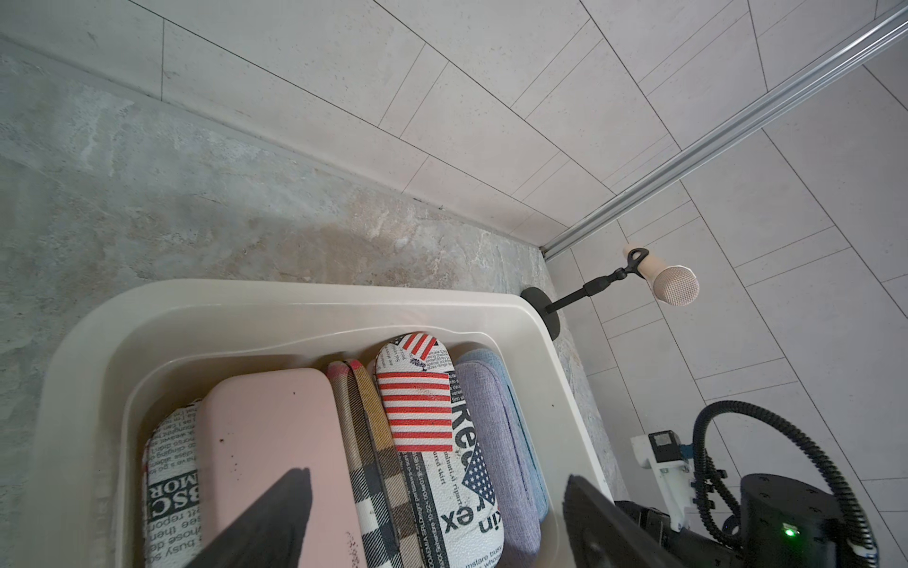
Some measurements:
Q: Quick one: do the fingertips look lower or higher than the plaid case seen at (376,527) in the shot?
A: The fingertips are higher in the shot.
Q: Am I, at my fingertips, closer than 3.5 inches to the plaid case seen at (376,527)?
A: nope
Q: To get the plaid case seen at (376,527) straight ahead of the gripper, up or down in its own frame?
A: Shift down.
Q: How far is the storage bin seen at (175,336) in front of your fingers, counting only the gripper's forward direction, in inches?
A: 2.3 inches forward.
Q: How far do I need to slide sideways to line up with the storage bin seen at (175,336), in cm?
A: Best guess: 11.9 centimetres to the left.
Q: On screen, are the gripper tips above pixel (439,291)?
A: Nope.
